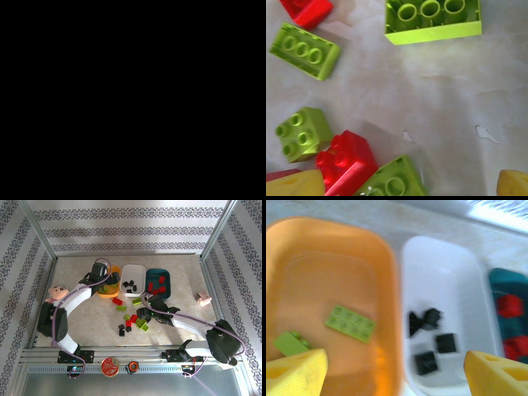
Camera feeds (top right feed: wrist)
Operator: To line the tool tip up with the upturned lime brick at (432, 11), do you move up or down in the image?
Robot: Up.
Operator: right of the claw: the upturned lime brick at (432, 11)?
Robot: Yes.
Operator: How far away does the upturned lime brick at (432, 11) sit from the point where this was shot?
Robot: 15.4 cm.
